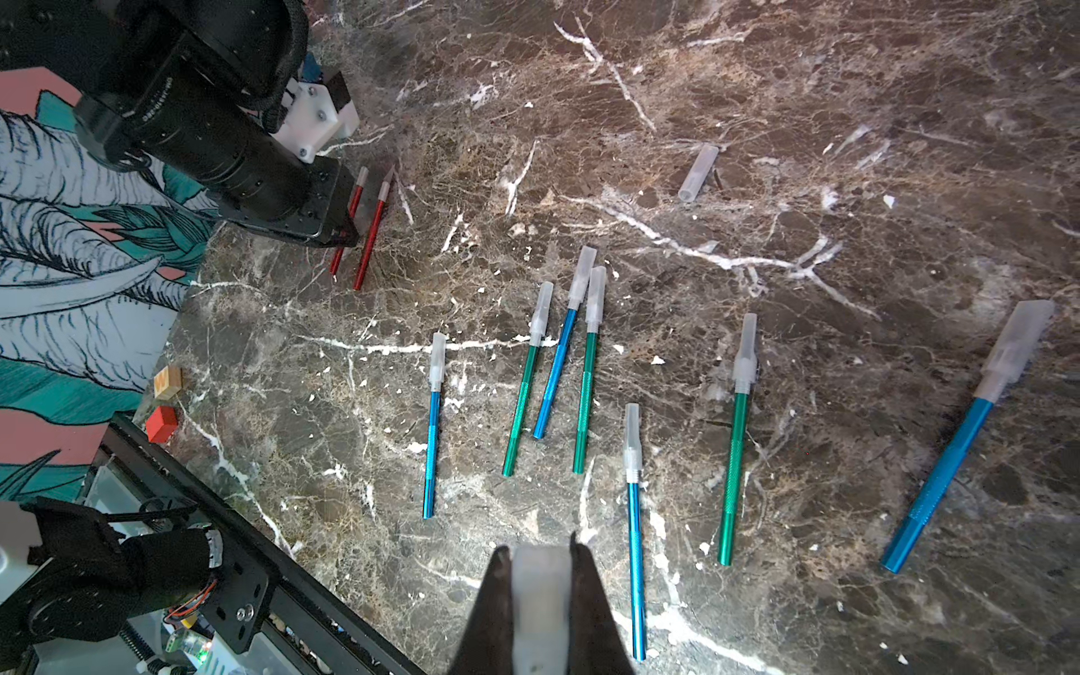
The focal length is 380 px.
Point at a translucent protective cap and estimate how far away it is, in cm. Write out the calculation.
Location: (586, 259)
Edges: (572, 308), (590, 247)
Size in pixels = sqrt((590 - 572)**2 + (308 - 247)**2) = 64 px
Physical size ~ 4.8 cm
Distance = focal length * physical size / size in pixels = 380 * 4.8 / 64 = 28.5 cm
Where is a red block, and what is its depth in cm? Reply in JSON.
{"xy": [163, 423], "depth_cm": 46.1}
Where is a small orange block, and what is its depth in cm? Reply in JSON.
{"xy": [166, 381], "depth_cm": 47.8}
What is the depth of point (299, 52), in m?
0.25
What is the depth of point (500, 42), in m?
0.40
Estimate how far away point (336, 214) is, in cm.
32.1
